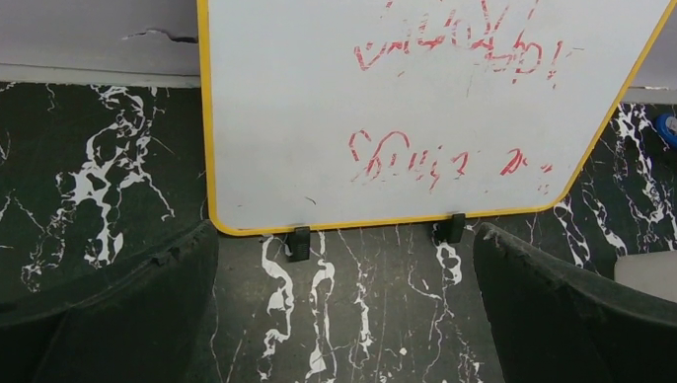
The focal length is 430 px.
[INFO] point 54,271 camera range: 33.7 centimetres
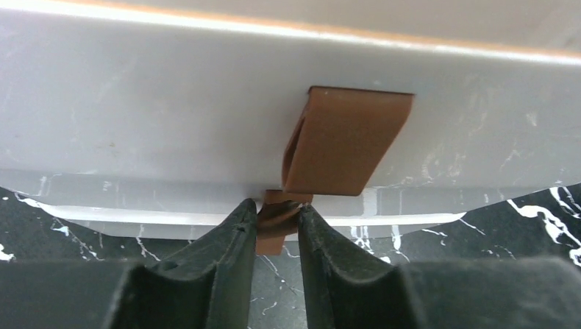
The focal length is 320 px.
[INFO] point 269,275 camera range: 24.9 centimetres
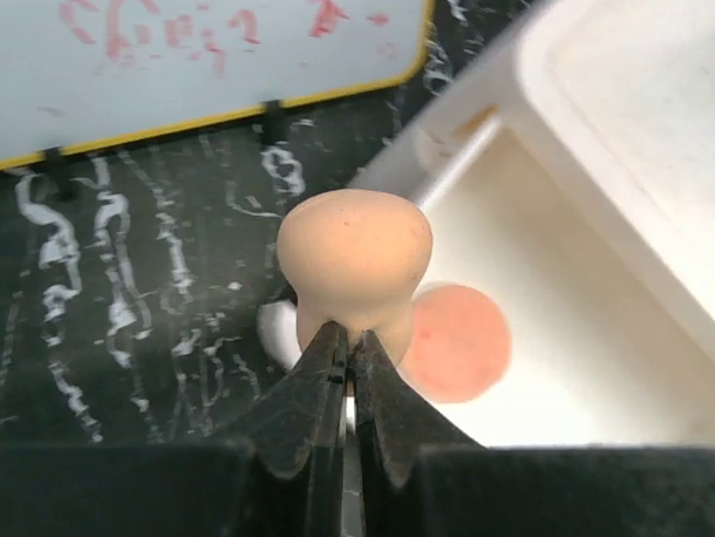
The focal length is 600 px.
[INFO] point 373,205 camera range: 14.2 centimetres
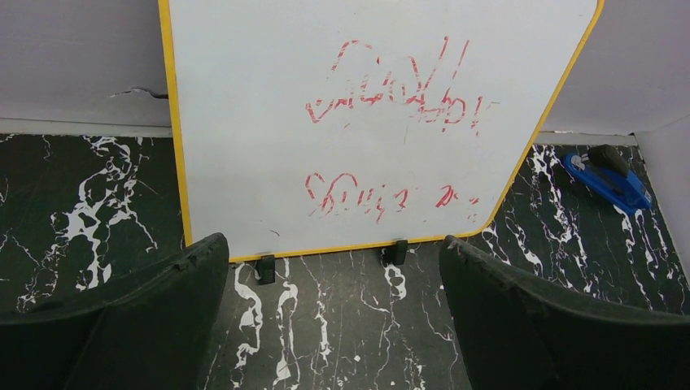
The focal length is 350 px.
[INFO] point 413,49 camera range: 26.9 centimetres
